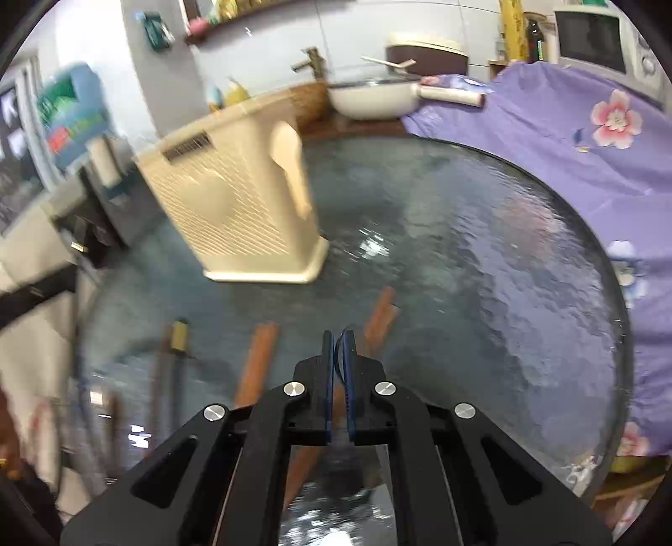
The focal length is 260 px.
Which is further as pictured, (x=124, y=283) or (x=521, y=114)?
(x=521, y=114)

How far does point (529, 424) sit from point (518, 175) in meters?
0.357

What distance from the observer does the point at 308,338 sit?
0.632ft

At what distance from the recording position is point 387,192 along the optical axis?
0.327 m

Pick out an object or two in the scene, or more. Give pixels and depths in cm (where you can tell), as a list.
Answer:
- brown chopsticks (256, 361): 17.7 cm
- holder (235, 201): 18.3 cm
- gold band (179, 336)

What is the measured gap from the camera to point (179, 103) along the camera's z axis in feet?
2.424

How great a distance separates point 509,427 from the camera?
0.110 metres

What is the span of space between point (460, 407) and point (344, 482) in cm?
9.9

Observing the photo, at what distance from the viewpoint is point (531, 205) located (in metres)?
0.254

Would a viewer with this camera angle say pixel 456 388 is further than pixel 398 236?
No

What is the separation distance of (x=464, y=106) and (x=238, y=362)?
0.698 metres

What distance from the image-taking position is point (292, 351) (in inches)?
7.33

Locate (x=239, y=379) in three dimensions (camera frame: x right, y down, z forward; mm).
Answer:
(-73, 83, 175)

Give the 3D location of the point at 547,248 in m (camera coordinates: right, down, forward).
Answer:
(0.219, -0.023, 0.200)

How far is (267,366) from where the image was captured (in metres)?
0.178

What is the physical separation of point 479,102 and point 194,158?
61.6 centimetres

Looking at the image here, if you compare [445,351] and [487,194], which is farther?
[487,194]

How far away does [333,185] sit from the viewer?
1.225ft
